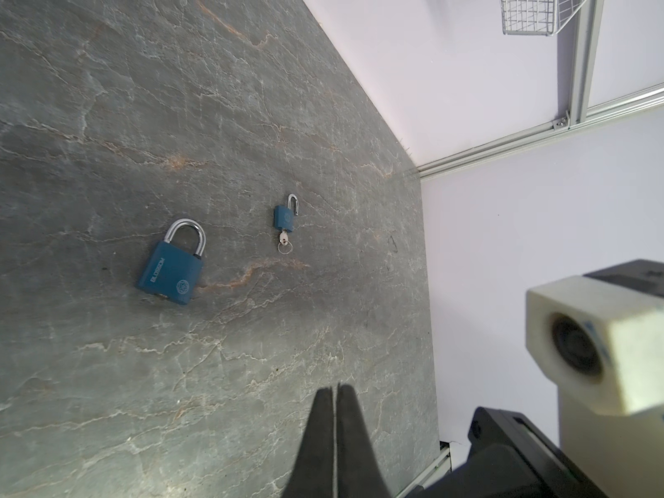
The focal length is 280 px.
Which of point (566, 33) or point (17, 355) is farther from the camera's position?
point (566, 33)

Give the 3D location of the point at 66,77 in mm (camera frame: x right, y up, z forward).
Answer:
(-178, 107, 184)

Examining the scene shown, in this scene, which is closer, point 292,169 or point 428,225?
point 292,169

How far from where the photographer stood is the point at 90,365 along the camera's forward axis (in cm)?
17.4

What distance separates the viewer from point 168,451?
20.2 cm

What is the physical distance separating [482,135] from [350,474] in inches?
35.65

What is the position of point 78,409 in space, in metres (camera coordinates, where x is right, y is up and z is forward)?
(-0.152, -0.089, 0.167)

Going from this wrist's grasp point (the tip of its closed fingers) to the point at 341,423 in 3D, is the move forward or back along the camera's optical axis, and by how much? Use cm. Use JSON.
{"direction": "back", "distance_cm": 1.9}

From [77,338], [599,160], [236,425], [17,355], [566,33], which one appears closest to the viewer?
[17,355]

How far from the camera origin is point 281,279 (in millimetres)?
320

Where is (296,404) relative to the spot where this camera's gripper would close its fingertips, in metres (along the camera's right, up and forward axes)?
(-0.038, -0.110, 0.215)

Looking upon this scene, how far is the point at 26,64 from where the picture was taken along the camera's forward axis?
0.169m

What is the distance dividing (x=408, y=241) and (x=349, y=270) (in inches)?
12.00

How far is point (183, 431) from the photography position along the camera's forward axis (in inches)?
8.36

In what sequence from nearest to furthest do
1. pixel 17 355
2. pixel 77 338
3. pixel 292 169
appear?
pixel 17 355, pixel 77 338, pixel 292 169

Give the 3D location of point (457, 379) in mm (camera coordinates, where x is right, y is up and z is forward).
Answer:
(308, -298, 695)

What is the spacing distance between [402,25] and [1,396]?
2.204 feet

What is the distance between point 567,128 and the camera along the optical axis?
71.1 cm

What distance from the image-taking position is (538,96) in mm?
670

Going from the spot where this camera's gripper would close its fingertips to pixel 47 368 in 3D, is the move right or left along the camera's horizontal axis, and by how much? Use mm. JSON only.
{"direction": "left", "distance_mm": 161}

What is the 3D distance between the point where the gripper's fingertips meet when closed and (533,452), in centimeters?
9.7

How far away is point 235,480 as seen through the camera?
0.790ft

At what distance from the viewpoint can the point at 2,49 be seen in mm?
161

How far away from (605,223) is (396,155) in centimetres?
49.5

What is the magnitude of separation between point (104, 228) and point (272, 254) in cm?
15.4

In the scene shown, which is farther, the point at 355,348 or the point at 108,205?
the point at 355,348

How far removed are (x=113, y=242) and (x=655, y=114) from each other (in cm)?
104.2
